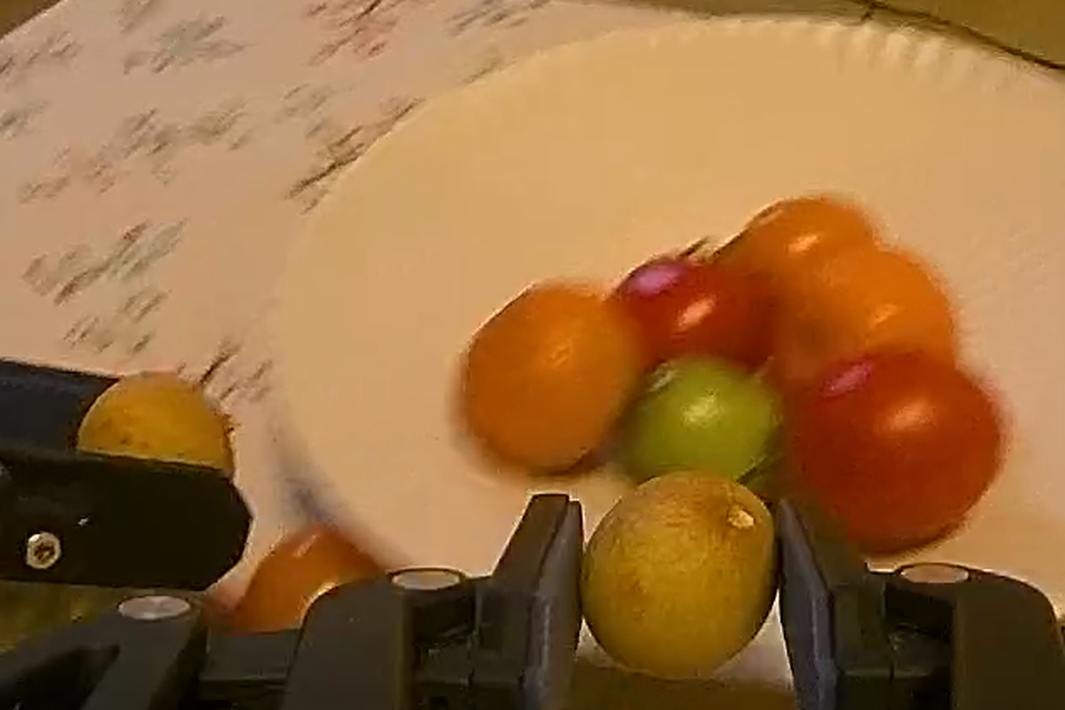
the orange fruit at pixel (x=551, y=369) est. width: 3.8 centimetres
depth order the small yellow-green round fruit at pixel (x=682, y=565) vs the orange fruit at pixel (x=551, y=369) - farther: the orange fruit
